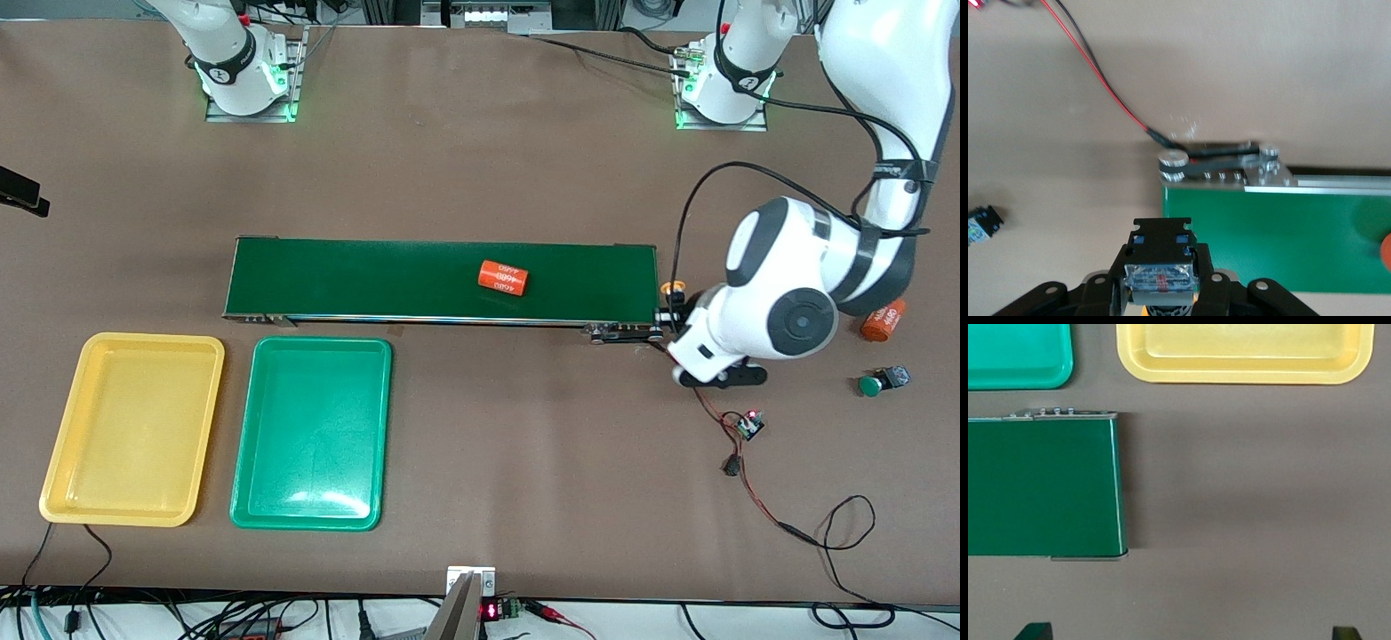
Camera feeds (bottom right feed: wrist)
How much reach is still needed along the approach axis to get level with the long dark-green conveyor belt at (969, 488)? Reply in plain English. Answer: 33.8 centimeters from the fingertips.
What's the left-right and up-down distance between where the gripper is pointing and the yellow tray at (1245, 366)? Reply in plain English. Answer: Adjust 3.3 centimeters right and 12.6 centimeters up.
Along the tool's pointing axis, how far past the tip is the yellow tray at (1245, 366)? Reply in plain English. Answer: 36.5 centimeters more.
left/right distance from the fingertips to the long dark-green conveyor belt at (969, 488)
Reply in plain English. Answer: Probably 25.9 centimeters left.
